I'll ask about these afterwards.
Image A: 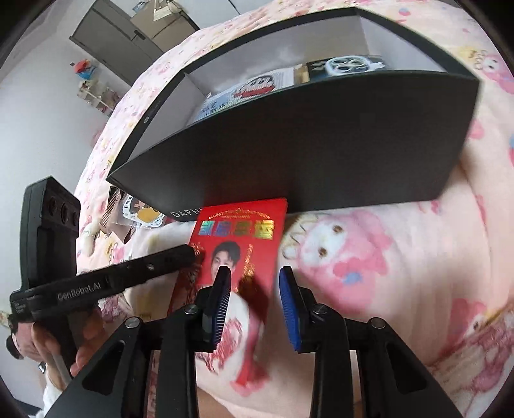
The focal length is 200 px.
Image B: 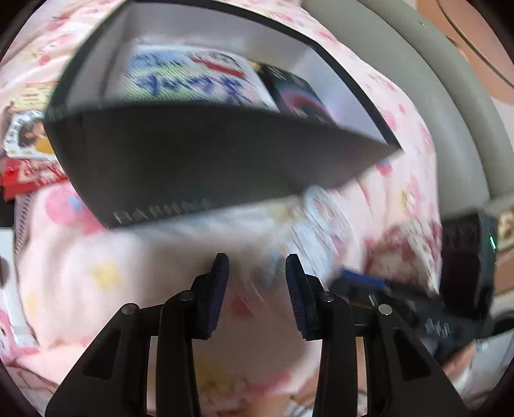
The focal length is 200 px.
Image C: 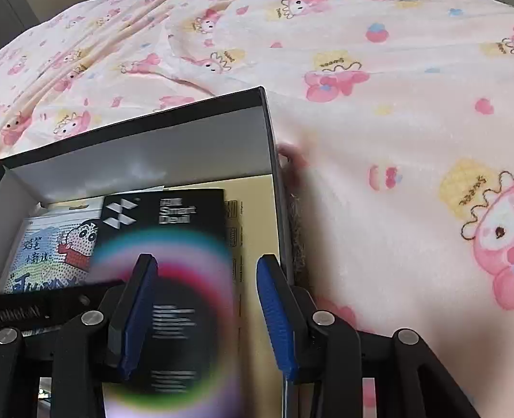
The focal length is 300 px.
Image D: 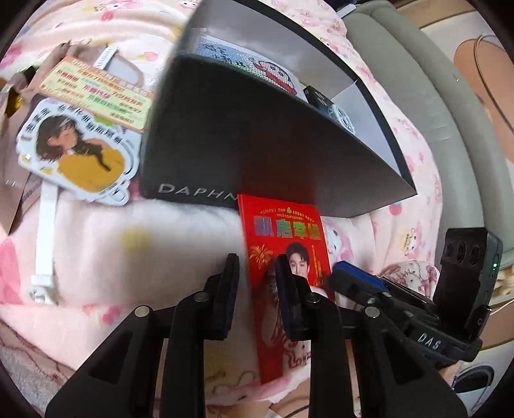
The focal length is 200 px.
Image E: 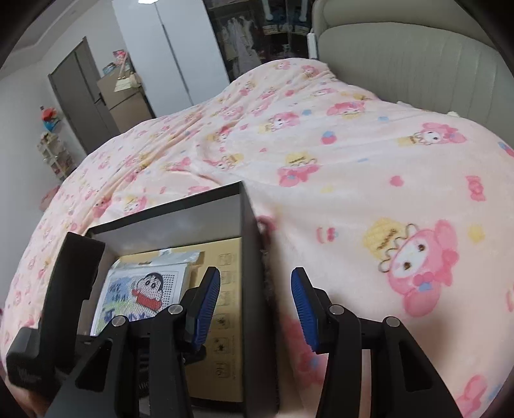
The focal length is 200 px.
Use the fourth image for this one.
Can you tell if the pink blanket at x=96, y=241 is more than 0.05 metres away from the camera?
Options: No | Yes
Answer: Yes
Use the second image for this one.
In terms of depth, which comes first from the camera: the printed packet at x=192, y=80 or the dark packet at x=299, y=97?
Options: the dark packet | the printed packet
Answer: the printed packet
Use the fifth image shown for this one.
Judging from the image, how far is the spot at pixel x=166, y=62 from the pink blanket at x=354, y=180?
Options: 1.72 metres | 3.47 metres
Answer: 1.72 metres
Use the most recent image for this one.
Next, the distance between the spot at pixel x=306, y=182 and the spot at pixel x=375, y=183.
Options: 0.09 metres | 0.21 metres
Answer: 0.09 metres
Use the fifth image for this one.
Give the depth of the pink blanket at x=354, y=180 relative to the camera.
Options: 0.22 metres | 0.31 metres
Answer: 0.22 metres
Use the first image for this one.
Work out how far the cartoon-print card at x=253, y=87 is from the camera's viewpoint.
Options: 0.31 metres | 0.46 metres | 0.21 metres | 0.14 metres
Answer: 0.21 metres
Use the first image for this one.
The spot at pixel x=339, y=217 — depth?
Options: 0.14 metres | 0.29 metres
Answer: 0.14 metres
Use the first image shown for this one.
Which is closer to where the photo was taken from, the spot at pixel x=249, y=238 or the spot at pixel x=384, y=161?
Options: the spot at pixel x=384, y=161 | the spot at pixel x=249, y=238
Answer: the spot at pixel x=384, y=161
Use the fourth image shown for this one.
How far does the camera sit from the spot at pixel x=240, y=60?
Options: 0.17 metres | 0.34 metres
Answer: 0.17 metres
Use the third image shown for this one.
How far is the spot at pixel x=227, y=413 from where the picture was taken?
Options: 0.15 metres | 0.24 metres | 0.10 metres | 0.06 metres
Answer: 0.15 metres
